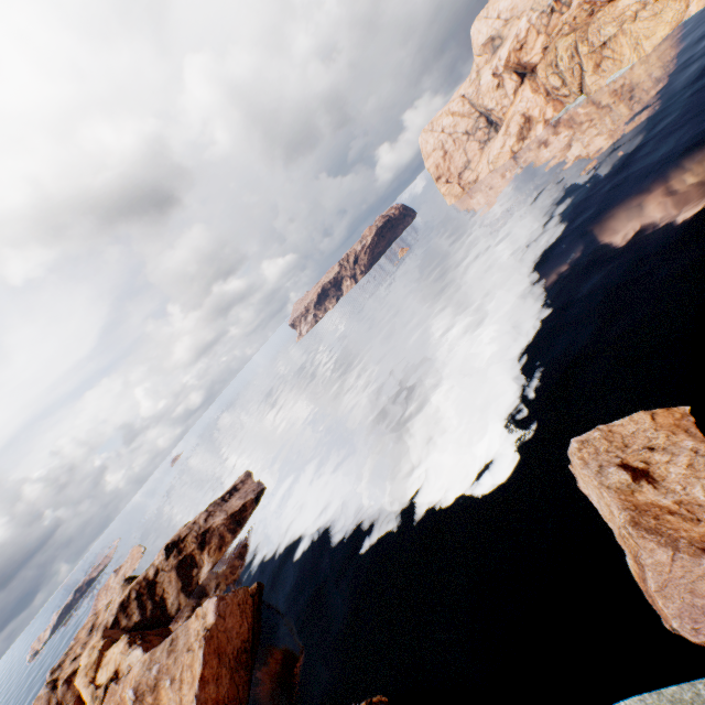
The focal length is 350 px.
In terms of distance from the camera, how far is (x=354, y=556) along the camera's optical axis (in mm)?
41062

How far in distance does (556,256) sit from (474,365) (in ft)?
69.5

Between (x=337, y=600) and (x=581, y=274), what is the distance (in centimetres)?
4837

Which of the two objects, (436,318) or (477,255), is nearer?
(436,318)

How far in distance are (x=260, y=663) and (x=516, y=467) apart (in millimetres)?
37154

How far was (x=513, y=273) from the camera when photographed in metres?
59.0

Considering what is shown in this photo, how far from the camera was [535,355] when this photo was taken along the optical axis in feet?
134

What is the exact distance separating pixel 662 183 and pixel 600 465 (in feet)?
137

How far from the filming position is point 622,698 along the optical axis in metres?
18.0

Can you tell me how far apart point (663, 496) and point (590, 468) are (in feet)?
13.9

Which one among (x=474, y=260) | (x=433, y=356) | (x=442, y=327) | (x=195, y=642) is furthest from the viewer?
(x=474, y=260)

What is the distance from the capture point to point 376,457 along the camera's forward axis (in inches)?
2068

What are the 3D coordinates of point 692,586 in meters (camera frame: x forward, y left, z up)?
(18.16, -17.50, -12.06)

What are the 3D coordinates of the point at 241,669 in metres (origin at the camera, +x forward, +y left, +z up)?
(39.78, 12.49, -35.74)

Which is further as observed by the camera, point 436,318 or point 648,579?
point 436,318

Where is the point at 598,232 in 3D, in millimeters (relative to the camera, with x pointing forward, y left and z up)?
(48188, -33656, 16339)

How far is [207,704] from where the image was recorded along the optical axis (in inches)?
1362

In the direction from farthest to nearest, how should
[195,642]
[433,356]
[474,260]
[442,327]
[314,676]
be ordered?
[474,260], [442,327], [433,356], [195,642], [314,676]

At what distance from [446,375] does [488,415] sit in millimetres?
13829

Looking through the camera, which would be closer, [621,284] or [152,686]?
[621,284]

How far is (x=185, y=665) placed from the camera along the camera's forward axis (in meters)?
40.1

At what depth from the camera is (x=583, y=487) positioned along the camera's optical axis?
26141mm

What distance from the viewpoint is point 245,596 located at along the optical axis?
45188 mm
